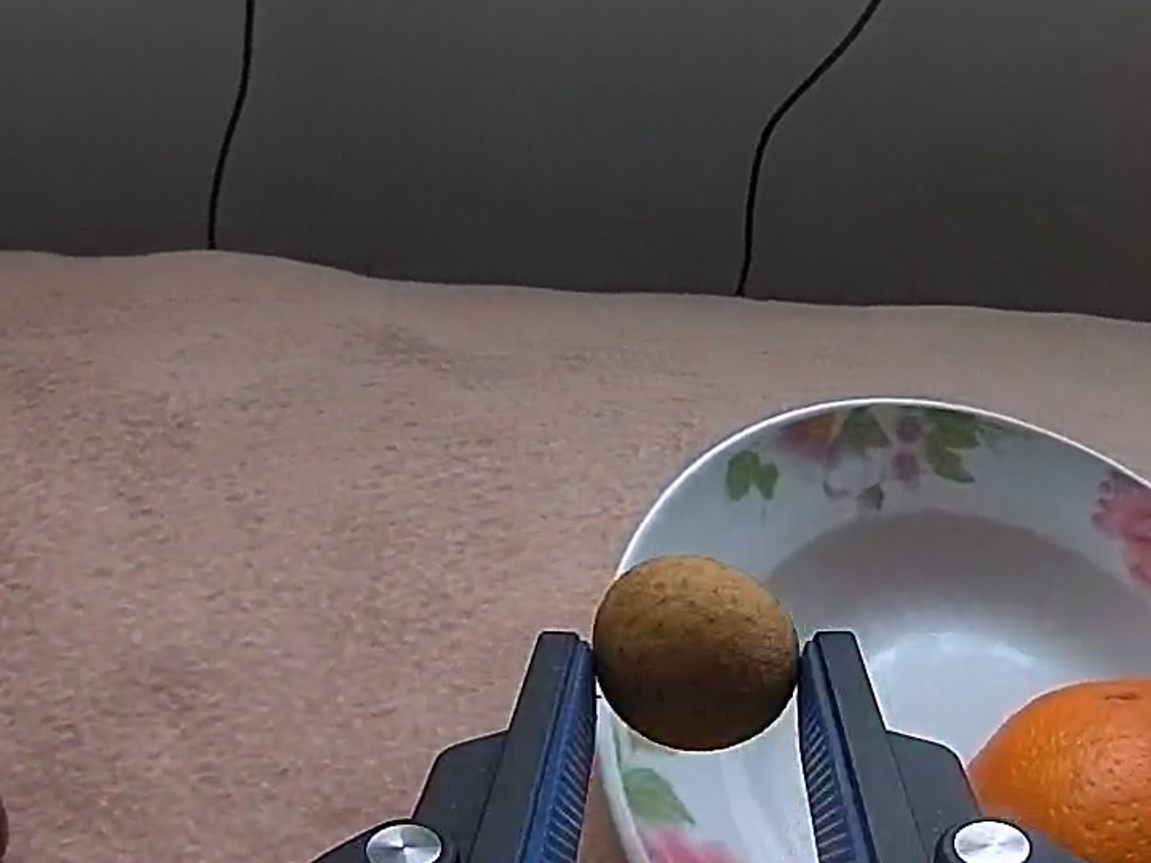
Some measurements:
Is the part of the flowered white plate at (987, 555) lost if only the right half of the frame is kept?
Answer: no
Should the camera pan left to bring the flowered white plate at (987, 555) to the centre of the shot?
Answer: no
